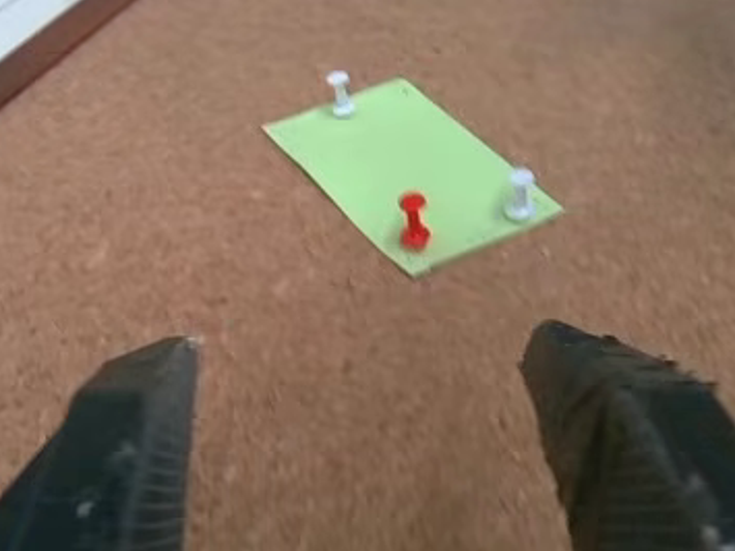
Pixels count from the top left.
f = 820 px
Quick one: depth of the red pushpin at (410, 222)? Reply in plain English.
The z-distance from the camera to the red pushpin at (410, 222) is 20 cm.

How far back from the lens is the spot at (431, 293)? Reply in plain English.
The range from the camera to the spot at (431, 293) is 20 cm.

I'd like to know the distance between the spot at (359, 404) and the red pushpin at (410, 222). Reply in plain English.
The direct distance between the spot at (359, 404) and the red pushpin at (410, 222) works out to 5 cm.

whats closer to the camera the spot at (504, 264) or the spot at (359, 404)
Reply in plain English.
Comparing how far the spot at (504, 264) and the spot at (359, 404) are from the camera, the nearer is the spot at (359, 404).

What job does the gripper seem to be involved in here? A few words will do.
Pinning or unpinning a note

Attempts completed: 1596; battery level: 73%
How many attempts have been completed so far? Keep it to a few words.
1596 attempts

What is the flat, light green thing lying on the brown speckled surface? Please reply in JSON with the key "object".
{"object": "paper note"}

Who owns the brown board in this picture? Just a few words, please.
Can't tell from the photo

